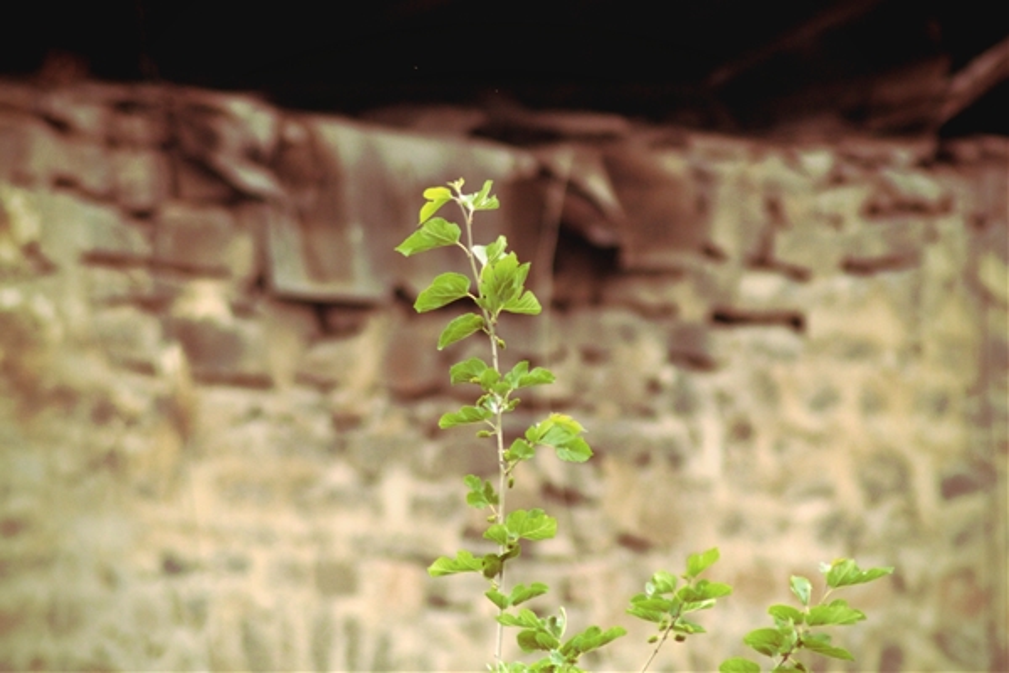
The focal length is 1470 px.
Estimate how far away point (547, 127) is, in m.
3.398
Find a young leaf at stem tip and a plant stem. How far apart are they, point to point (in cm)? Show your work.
Young leaf at stem tip: at (431, 238), depth ≈ 138.7 cm
Plant stem: at (496, 421), depth ≈ 147.4 cm
Gap in the image plane ≈ 18.8 cm
Depth gap = 147.4 − 138.7 = 8.7 cm
Total distance = √(gap in the image plane² + depth gap²) = √(18.8² + 8.7²) = 20.7 cm
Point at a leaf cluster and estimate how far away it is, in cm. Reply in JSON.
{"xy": [678, 599], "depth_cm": 137.9}
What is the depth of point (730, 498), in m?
3.484
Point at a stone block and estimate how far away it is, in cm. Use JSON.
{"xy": [656, 207], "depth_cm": 345.5}
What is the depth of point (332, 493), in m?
3.061
